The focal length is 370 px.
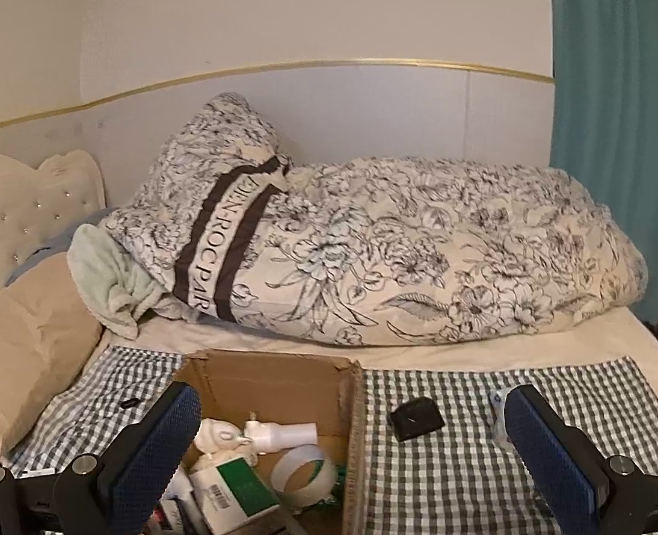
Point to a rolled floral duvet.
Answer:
[396,260]

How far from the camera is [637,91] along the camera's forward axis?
3.170 ft

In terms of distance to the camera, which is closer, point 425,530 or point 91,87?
point 425,530

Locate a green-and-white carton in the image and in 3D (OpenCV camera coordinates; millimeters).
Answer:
(239, 494), at (-96, 234, 325)

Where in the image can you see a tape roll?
(303, 476)

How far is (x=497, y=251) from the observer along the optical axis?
0.71 meters

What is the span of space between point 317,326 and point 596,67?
1.40 meters

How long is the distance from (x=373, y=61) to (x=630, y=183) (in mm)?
1152

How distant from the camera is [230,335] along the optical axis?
0.75 meters

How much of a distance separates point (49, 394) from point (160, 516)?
36.7 centimetres

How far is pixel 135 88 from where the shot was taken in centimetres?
135.2

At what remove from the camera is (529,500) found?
353mm

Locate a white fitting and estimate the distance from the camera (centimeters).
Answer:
[275,434], 45.3 centimeters

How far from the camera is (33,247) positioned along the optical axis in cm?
111.6

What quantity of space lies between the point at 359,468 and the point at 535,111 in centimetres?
130.4

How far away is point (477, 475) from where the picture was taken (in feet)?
1.33

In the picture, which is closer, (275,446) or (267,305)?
(275,446)

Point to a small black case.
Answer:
(413,418)

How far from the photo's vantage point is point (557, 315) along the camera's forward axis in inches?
25.45

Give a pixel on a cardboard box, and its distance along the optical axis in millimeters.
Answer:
(351,446), 311 millimeters

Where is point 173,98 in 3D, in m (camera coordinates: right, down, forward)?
(-0.654, -0.702, 1.338)

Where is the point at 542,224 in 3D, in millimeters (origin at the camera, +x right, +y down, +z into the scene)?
(482, -103, 738)

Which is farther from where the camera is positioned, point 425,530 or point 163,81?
point 163,81
